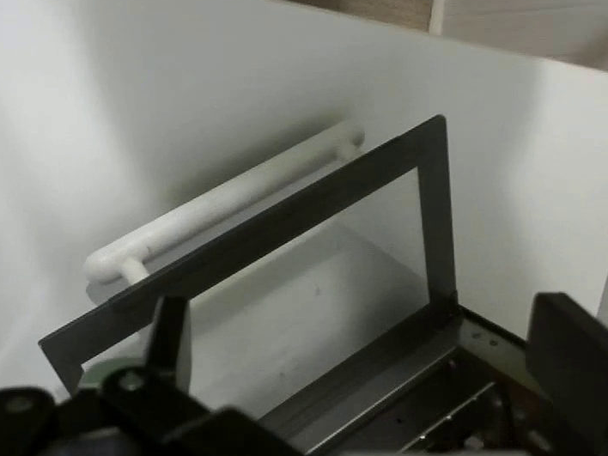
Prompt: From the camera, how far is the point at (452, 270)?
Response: Around 47.8 centimetres.

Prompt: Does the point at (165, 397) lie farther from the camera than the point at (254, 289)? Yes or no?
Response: No.

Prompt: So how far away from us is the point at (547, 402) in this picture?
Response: Around 43.2 centimetres.

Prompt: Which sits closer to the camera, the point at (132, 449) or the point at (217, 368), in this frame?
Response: The point at (132, 449).

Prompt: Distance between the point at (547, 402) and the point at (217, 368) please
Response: Around 22.0 centimetres.

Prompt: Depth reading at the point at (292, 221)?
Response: Around 37.3 centimetres.

